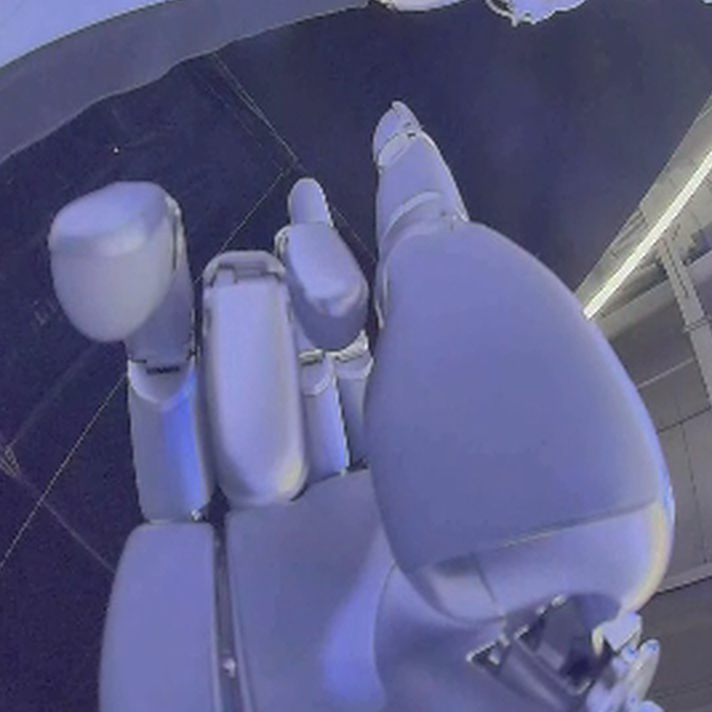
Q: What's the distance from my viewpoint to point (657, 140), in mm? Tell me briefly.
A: The camera sees point (657, 140) at a depth of 810 mm.
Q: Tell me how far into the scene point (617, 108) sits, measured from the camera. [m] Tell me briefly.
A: In this image, the depth of point (617, 108) is roughly 0.776 m.
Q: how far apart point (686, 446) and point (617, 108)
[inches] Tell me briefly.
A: Point (686, 446) and point (617, 108) are 72.7 in apart.
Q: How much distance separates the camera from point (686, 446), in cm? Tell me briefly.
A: The estimated depth of point (686, 446) from the camera is 161.5 cm.
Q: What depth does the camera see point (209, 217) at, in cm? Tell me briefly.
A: Relative to the camera, point (209, 217) sits at a depth of 79.0 cm.
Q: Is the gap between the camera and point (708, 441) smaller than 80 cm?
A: No
